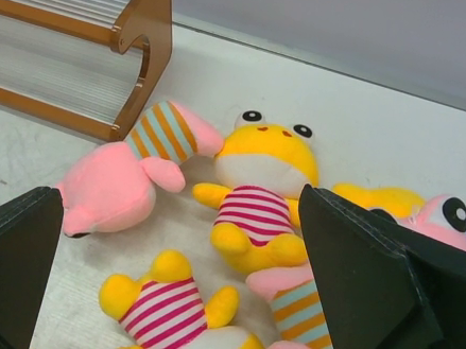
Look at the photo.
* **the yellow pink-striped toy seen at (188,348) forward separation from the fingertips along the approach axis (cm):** 1.3
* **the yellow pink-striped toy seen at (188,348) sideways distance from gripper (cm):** right 1.0
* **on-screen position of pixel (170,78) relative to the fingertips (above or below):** above
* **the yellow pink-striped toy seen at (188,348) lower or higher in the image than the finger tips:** lower
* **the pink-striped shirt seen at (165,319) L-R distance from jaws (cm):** left 1.1
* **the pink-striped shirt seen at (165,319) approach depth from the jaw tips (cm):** 3.7
